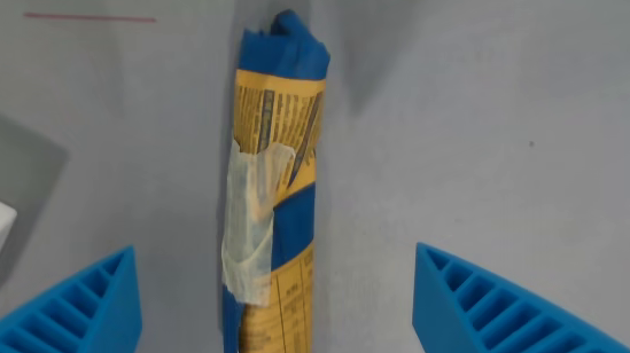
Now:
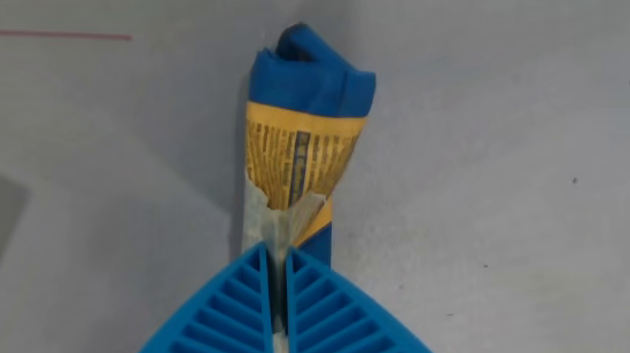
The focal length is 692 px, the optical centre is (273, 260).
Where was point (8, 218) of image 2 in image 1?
[48, 176]
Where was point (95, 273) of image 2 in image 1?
[121, 226]
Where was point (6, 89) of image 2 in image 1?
[49, 65]
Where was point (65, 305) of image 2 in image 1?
[95, 254]
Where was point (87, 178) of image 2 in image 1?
[116, 142]
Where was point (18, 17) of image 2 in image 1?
[61, 4]
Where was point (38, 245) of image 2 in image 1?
[73, 201]
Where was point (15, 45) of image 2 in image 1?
[58, 27]
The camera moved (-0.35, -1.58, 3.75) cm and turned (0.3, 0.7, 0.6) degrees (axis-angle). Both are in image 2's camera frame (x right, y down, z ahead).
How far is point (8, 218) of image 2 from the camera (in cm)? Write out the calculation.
Match in image 1: (48, 176)
Lens distortion: small
With the camera's turn undone = (48, 176) rotated by (-0.3, -0.7, -0.6) degrees = (38, 182)
Disparity in y = 182 - 218 = -36 px
Pixels from centre = 182 - 260 = -78 px
Depth = (focal length · move down - pixels from centre · move ahead) / disparity = (692 · (-1.58) - (-78) · 3.75) / (-36) = (-1093.36 - (-292.5)) / (-36) = -800.86 / (-36) = 22.2 cm
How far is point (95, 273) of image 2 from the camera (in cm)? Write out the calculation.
Match in image 1: (121, 226)
Lens distortion: small
With the camera's turn undone = (121, 226) rotated by (-0.3, -0.7, -0.6) degrees = (112, 231)
Disparity in y = 231 - 273 = -42 px
Pixels from centre = 231 - 260 = -29 px
Depth = (focal length · move down - pixels from centre · move ahead) / disparity = (692 · (-1.58) - (-29) · 3.75) / (-42) = (-1093.36 - (-108.75)) / (-42) = -984.61 / (-42) = 23.4 cm
